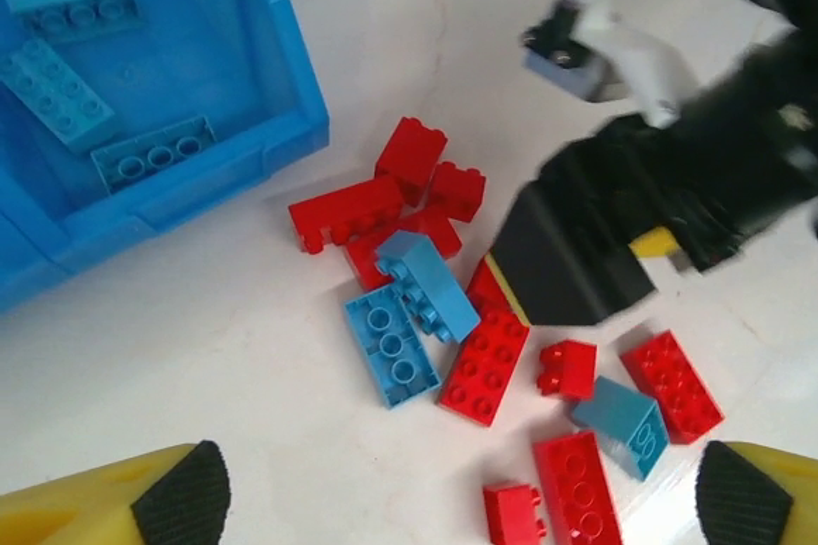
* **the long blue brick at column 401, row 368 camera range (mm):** 313
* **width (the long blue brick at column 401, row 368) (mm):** 32
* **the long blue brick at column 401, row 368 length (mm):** 64
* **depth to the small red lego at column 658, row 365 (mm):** 340
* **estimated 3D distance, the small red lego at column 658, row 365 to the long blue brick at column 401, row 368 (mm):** 158
